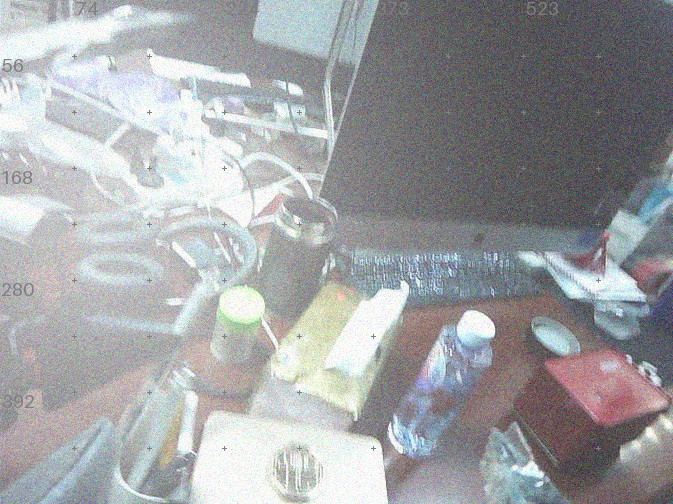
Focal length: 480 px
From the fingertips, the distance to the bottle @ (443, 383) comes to 411 millimetres.
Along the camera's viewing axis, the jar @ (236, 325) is 524 millimetres out.
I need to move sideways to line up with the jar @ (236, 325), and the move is 115 millimetres to the left.
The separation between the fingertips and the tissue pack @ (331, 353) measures 401 millimetres.
